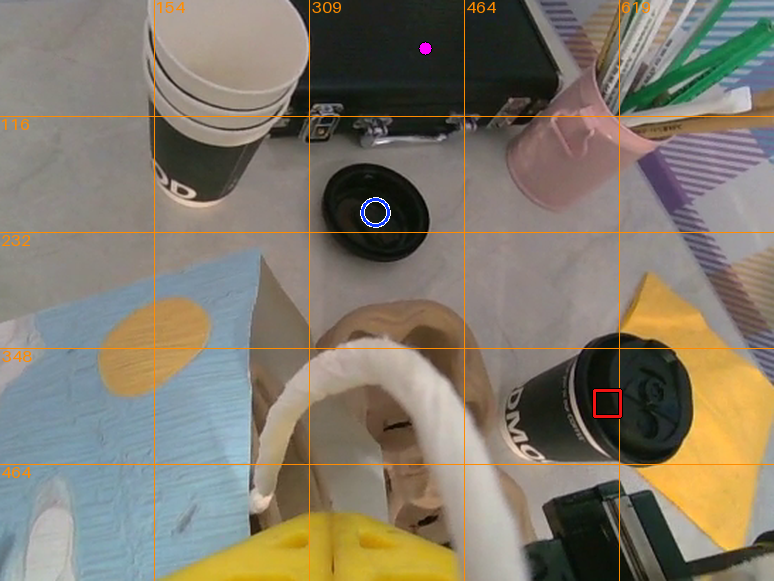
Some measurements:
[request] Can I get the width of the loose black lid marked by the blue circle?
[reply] Approximately 0.089m
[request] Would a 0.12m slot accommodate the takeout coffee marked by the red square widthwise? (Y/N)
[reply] Y
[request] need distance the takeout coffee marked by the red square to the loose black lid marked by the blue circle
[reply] Approximately 0.232m
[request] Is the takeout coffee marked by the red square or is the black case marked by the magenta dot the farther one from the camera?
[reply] The black case
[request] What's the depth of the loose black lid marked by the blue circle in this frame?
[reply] Approximately 0.465m
